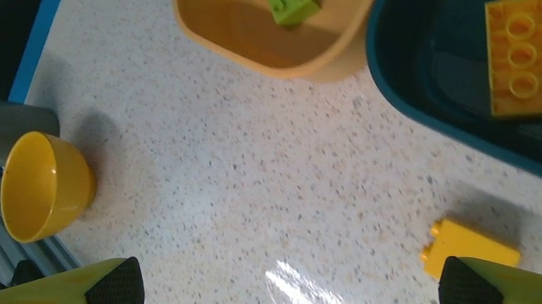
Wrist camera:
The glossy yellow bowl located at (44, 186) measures 0.111 meters across.
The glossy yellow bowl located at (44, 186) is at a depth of 0.423 meters.
